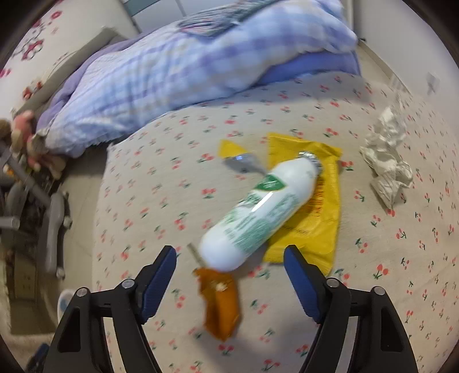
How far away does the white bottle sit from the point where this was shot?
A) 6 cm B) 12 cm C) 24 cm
B
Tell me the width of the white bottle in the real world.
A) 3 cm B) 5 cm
A
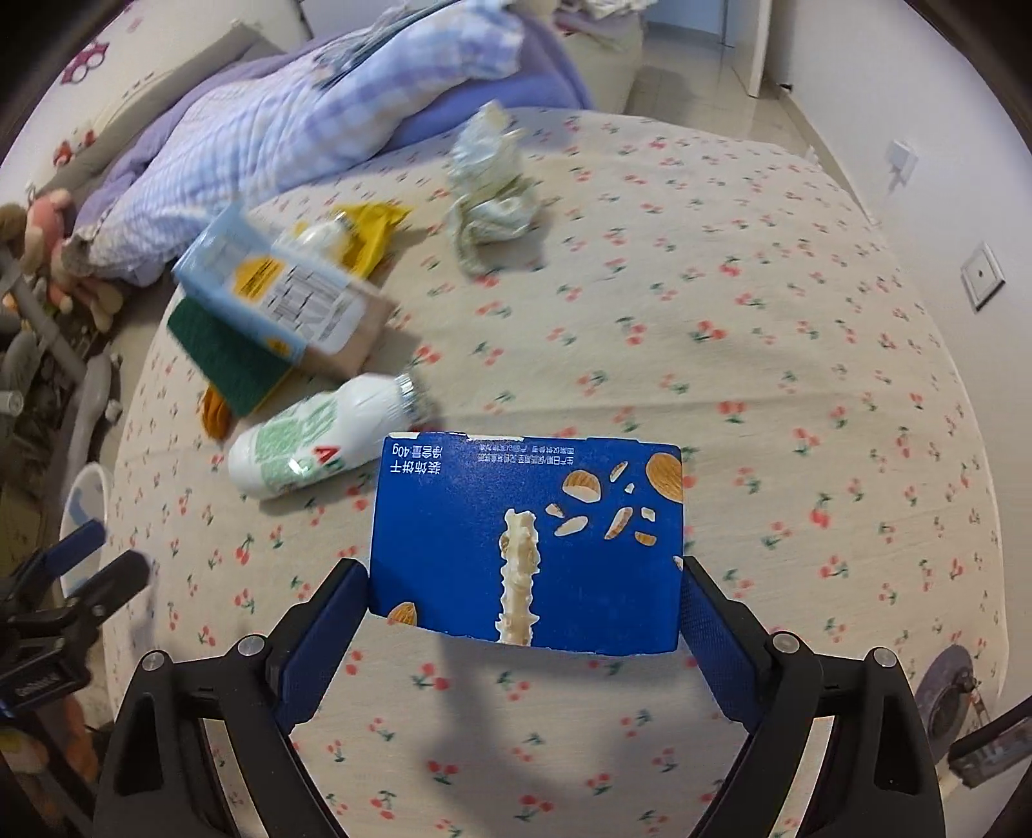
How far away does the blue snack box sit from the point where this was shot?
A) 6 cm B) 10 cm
B
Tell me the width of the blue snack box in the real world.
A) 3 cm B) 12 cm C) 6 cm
C
